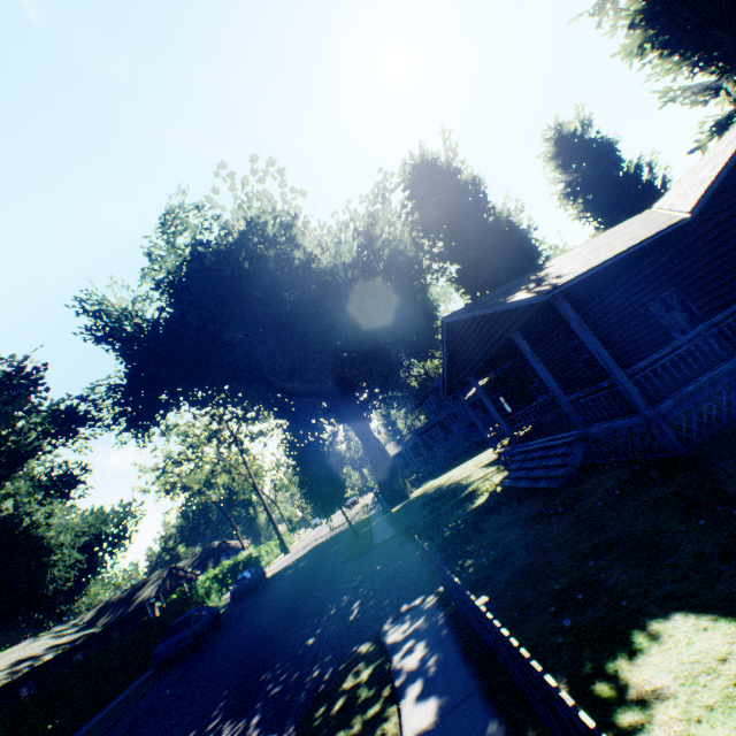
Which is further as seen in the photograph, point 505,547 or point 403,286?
point 403,286

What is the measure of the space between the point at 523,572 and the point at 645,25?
78.7ft

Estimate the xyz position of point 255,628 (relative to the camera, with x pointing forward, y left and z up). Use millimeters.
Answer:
(15336, 4673, -10855)

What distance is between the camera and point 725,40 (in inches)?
578

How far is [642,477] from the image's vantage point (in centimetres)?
789

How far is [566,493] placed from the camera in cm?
979

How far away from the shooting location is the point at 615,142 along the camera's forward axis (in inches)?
967

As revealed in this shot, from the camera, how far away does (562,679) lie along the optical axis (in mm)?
4062

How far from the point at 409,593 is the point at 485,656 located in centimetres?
440

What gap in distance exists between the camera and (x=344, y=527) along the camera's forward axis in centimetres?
3816

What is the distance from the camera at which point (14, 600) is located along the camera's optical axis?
38688 mm

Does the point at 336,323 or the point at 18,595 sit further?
the point at 18,595

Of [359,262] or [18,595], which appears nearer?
[359,262]

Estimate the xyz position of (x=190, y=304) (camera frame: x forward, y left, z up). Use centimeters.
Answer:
(2745, 1325, 476)

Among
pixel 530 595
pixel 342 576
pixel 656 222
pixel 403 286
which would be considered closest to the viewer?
pixel 530 595

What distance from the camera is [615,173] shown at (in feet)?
84.5

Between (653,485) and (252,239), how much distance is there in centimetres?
2746

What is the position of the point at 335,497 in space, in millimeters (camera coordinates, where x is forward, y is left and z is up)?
(23891, 2128, -8399)

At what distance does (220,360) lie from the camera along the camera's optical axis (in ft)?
88.2

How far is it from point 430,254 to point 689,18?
14.3 m

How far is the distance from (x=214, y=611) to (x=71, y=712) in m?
6.79

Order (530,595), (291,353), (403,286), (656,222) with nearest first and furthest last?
(530,595)
(656,222)
(291,353)
(403,286)

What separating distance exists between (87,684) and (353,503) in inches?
1940
